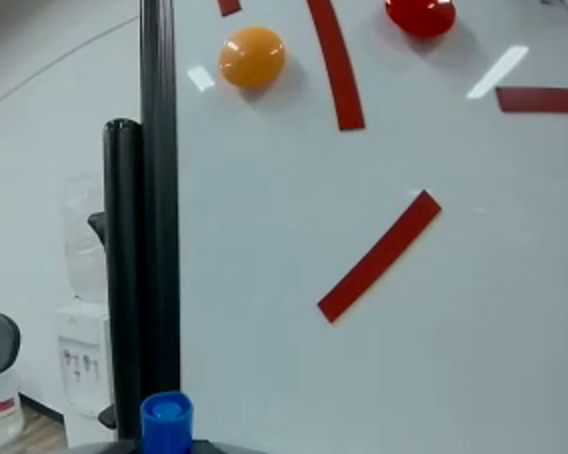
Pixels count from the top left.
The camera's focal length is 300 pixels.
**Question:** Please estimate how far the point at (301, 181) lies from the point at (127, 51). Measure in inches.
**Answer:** 59.1

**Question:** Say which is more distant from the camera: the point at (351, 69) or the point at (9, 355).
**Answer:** point at (351, 69)

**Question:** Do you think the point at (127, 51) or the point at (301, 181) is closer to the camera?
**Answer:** point at (301, 181)

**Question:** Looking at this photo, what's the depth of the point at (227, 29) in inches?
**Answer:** 5.7

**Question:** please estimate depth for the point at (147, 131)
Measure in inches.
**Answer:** 5.7

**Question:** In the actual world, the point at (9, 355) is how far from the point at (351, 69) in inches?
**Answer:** 7.0

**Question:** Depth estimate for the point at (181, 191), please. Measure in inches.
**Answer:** 5.7

